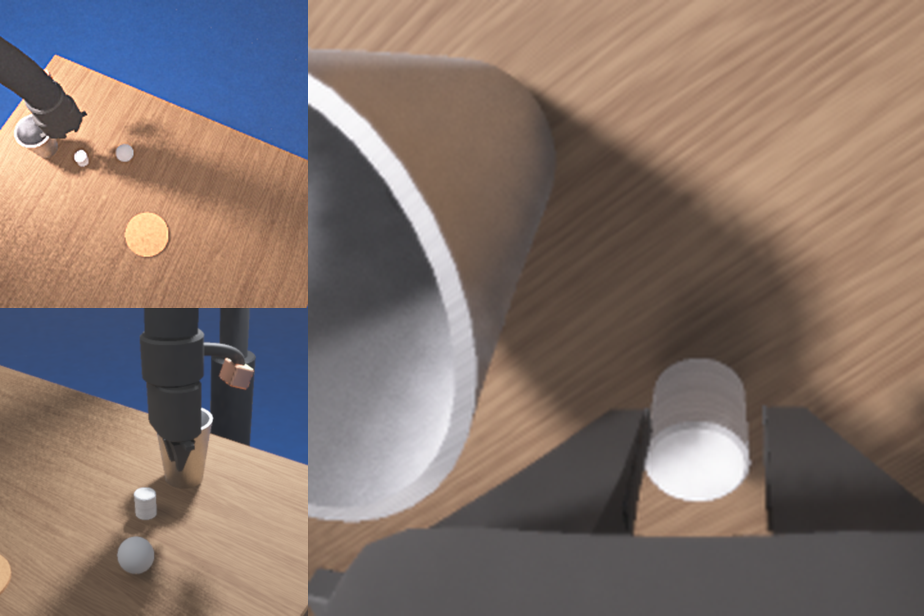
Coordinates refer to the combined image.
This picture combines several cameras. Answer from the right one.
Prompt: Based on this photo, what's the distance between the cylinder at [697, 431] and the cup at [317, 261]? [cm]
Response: 10cm.

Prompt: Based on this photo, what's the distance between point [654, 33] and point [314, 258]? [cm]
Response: 10cm.

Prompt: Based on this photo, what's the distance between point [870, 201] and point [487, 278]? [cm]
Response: 11cm.

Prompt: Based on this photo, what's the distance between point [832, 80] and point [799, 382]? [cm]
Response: 9cm.

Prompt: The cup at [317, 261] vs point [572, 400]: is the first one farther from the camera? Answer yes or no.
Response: No.

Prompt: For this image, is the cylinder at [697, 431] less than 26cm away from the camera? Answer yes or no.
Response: Yes.

